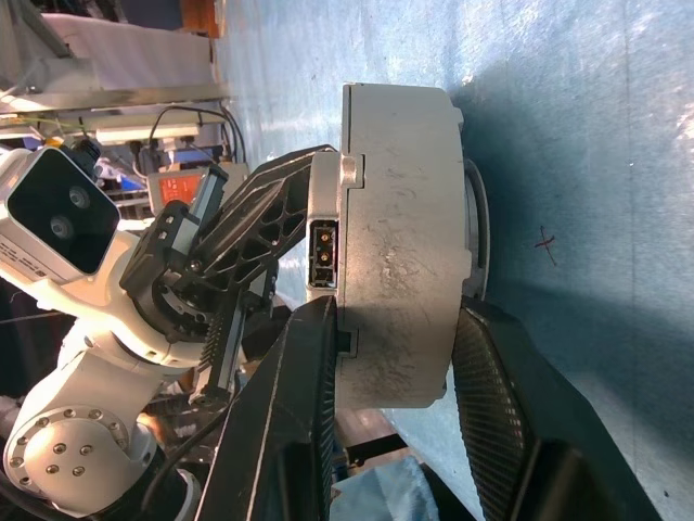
distance camera the housing @ [396, 217] Looks like 89 millimetres.
distance camera the surface at [621, 445] Looks like 93 millimetres.
distance camera the surface at [409, 462] Looks like 807 millimetres.
